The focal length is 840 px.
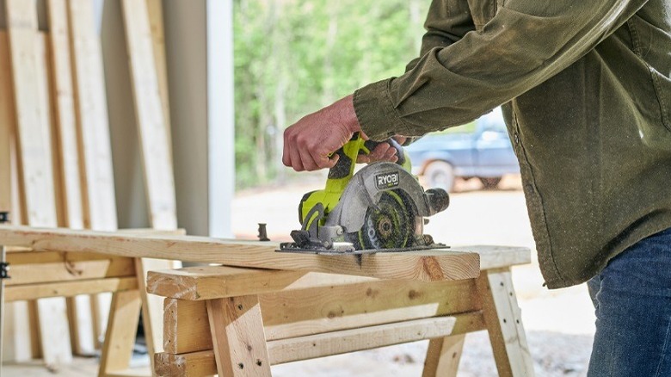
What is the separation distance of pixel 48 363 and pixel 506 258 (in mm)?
2943

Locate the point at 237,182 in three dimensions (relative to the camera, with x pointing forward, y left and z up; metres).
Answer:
(15.09, 1.77, 0.10)

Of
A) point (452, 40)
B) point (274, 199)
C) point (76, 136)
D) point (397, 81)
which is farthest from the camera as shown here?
point (274, 199)

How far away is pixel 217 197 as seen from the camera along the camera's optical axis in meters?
4.77

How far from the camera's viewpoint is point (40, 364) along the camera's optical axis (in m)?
4.45

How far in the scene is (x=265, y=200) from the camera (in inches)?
551

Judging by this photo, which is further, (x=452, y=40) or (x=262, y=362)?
(x=452, y=40)

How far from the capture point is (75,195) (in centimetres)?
461

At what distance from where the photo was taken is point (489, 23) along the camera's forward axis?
5.05 feet

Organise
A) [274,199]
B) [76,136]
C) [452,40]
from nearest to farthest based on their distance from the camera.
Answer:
[452,40], [76,136], [274,199]

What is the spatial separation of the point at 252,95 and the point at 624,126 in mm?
13637

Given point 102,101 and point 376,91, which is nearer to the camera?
point 376,91

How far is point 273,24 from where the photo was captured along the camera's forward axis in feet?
48.7

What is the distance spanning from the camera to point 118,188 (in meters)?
5.07

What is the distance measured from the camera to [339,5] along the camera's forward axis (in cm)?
1473

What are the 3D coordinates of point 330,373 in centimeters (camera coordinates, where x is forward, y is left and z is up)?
(424, 2, -94)

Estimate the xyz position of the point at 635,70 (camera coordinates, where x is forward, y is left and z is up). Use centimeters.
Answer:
(166, -59, 23)

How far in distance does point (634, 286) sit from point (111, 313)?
2474mm

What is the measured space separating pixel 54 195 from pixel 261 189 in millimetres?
10100

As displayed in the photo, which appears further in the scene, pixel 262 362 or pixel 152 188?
pixel 152 188

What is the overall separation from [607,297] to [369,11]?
13.1 m

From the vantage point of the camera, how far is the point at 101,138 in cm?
468

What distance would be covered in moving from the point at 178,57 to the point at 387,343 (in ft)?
10.3
